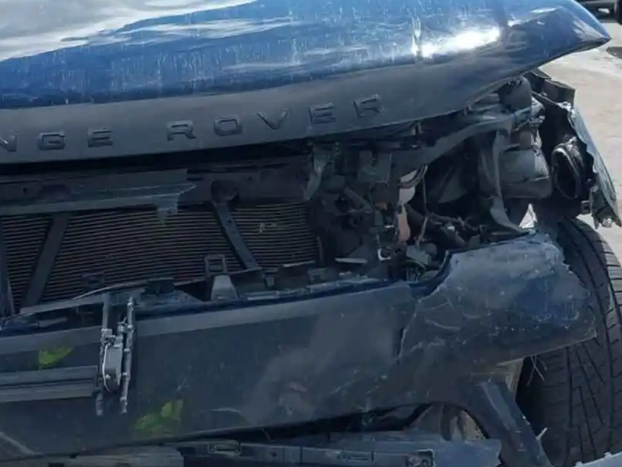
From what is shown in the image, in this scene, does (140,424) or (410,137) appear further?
(410,137)

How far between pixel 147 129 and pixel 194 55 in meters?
0.22

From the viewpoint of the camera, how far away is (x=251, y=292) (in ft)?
7.34

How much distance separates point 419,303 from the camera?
7.15 ft

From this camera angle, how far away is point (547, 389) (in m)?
2.73

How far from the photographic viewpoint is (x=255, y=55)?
2269mm

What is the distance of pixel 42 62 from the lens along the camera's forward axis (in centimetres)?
223

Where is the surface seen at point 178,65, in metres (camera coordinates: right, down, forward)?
(-0.25, -0.31, 2.21)

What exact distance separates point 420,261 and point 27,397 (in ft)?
2.57

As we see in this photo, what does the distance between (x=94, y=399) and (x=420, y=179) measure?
2.93 ft

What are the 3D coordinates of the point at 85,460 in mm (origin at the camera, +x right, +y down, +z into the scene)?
(-395, 397, 2079)

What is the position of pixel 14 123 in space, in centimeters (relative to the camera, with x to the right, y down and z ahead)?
(-53, -19, 208)

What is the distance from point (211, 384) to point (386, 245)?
540 mm

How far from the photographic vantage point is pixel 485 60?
2.33 m

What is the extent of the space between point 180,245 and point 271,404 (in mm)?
452

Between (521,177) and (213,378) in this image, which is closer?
(213,378)

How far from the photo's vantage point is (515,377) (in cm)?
250

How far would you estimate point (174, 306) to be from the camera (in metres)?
2.13

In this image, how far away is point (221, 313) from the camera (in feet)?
6.91

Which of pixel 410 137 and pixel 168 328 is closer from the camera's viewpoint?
pixel 168 328

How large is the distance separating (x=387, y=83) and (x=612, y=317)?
0.93 m
